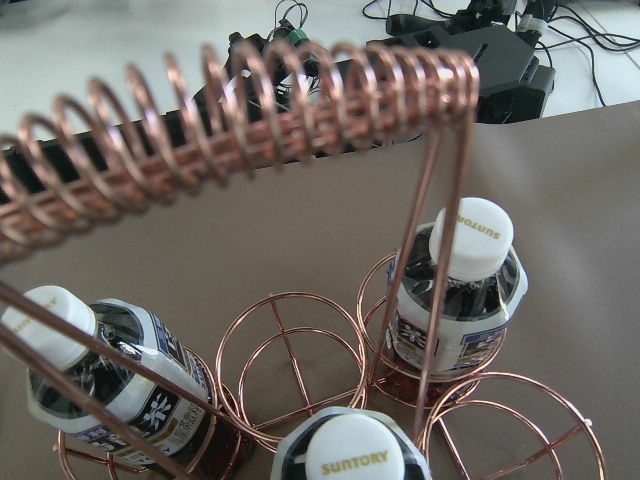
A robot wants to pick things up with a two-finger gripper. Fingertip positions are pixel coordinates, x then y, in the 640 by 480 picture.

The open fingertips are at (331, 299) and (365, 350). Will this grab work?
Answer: No

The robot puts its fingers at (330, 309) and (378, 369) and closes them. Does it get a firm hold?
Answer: Yes

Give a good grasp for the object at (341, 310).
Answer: [[315, 324], [380, 324]]

